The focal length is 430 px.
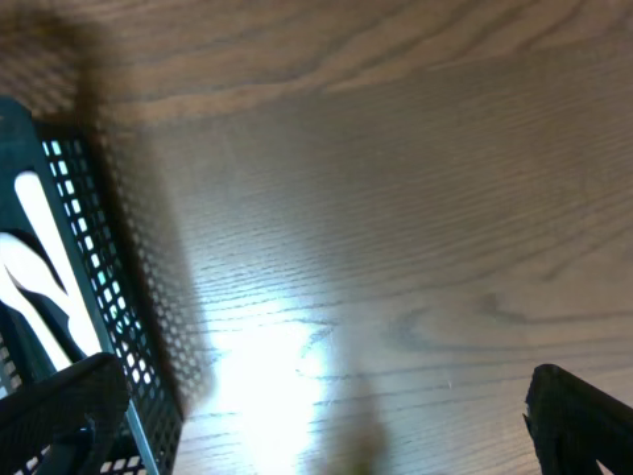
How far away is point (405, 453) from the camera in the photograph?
38.4cm

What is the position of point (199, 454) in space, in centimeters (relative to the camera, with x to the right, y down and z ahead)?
(-10.3, 19.2, 38.0)

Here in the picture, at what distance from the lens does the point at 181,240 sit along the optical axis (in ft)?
1.090

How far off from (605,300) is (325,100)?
0.283 m

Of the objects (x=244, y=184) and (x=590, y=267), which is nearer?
(x=244, y=184)

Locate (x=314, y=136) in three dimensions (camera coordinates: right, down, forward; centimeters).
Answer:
(-0.1, -7.4, 31.5)

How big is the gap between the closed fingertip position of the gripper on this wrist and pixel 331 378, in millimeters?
282

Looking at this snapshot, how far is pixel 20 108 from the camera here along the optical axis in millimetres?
227

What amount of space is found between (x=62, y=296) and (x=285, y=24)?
0.858ft

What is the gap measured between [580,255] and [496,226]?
0.251ft

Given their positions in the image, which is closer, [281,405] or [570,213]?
[570,213]

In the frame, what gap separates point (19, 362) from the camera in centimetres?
33.9

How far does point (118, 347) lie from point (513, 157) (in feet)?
1.021

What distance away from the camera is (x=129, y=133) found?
312 millimetres

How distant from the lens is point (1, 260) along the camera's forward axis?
1.050ft

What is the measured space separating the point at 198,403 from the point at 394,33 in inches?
13.08

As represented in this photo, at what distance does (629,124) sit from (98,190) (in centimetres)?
39.8

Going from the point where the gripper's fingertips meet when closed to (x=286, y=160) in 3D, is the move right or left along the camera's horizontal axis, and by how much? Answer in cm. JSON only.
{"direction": "left", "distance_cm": 2.3}

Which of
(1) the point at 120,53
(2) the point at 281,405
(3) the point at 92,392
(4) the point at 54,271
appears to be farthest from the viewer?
(2) the point at 281,405

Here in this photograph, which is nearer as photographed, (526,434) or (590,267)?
(590,267)

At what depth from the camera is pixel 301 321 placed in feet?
1.150

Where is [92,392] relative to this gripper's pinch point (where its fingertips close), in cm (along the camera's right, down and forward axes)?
(-4.6, -0.3, -0.9)

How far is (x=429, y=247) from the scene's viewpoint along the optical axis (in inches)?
13.27

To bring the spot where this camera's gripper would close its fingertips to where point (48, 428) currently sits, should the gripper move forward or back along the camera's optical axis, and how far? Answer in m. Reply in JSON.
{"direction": "back", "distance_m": 0.023}

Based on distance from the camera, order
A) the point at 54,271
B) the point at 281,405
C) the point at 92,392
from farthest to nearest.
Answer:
the point at 281,405 > the point at 54,271 > the point at 92,392

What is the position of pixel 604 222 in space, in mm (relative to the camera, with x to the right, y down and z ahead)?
(230, -12, 335)

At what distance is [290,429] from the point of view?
0.376 meters
